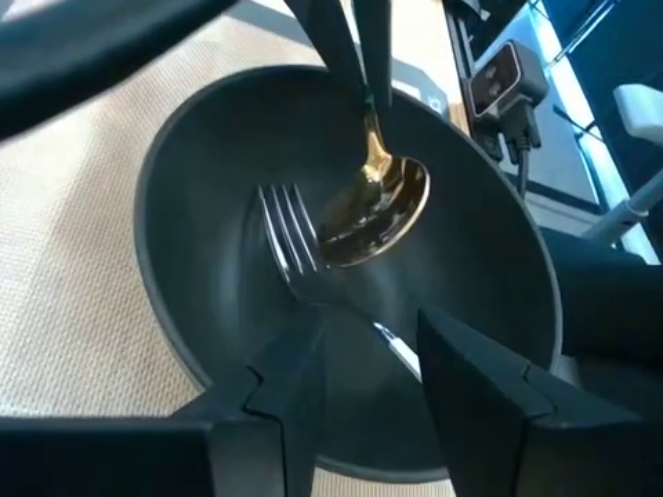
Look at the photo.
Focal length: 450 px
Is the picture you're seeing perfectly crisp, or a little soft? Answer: It's a little soft, with the finer details slightly blurred.
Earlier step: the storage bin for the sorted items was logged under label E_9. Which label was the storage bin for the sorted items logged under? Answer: The storage bin was logged under label E_9.
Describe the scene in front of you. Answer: A dark round bowl sits on a light woven surface, holding a fork, with a shiny gold spoon held over it by dark gripper-like jaws at the top. More dark gripper parts reach in from the bottom of the view. In the upper right there is a black plug with a cable, along with some blurry background items.
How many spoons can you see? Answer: I can see one spoon.
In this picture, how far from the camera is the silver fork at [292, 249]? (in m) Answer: I'd say 0.217 metres.
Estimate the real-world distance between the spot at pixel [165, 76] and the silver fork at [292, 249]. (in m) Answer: I'd say 0.132 metres.
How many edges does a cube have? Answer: A cube has twelve edges.
